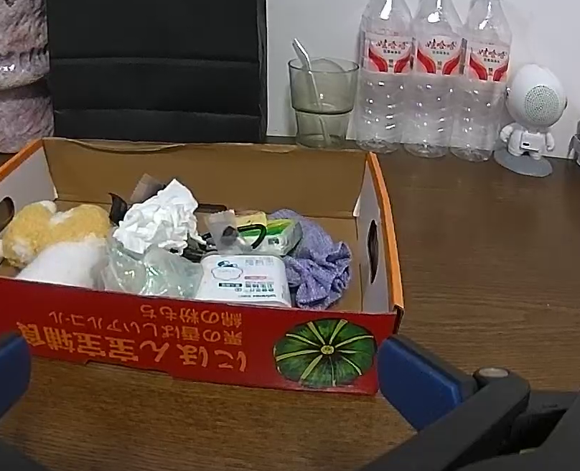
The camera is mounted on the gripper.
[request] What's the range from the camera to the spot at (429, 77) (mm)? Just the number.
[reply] 611
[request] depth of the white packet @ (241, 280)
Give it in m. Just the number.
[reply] 0.352
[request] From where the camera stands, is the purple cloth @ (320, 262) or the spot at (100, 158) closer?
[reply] purple cloth @ (320, 262)
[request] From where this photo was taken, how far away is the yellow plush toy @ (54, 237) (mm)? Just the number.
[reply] 371
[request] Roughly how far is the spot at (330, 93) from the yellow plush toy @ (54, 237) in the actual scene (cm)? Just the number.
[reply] 37.0
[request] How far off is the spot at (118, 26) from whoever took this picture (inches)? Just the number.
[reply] 21.5
